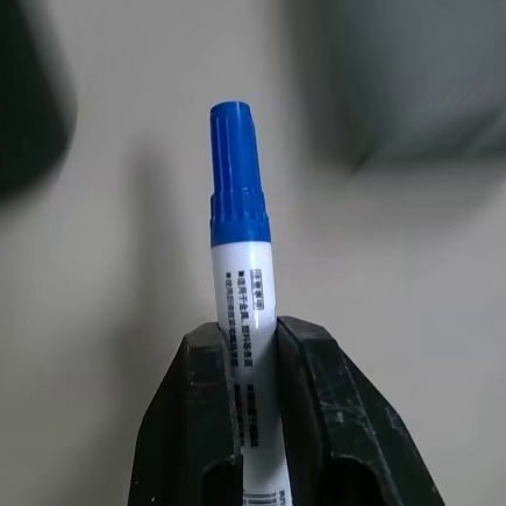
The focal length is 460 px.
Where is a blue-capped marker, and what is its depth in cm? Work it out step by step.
Location: (239, 223)
Endpoints: (223, 332), (275, 327)
Size in the image = sqrt((275 - 223)^2 + (332 - 327)^2) = 52 px
Actual size ≈ 1.1 cm
Depth = focal length * actual size / size in the image = 460 * 1.1 / 52 = 9.7 cm
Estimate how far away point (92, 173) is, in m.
0.131
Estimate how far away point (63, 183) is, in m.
0.131
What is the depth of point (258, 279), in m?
0.093
